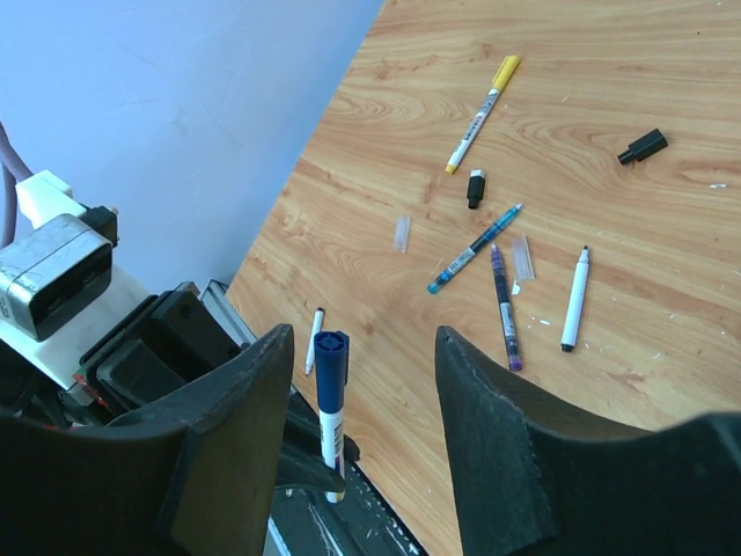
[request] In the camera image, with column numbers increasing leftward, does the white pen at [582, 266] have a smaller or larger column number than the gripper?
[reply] smaller
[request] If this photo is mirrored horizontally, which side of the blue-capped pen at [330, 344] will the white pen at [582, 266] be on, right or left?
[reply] left
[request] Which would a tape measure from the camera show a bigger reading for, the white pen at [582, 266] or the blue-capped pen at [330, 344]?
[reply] the white pen
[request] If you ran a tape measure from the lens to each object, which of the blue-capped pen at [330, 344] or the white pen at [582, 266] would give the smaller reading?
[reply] the blue-capped pen
